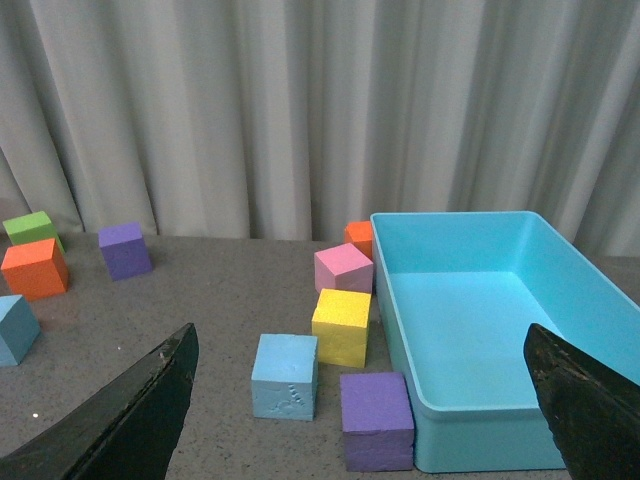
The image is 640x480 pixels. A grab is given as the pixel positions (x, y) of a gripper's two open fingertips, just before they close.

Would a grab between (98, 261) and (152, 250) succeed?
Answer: Yes

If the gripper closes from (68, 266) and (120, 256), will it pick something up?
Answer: No

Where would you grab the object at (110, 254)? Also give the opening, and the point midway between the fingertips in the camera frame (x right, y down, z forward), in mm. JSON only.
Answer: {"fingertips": [[96, 257], [151, 244]], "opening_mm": 81, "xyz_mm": [-304, 9, 616]}

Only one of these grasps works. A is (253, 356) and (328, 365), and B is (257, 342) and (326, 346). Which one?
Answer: A

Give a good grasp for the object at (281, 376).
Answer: [[248, 375], [325, 379]]

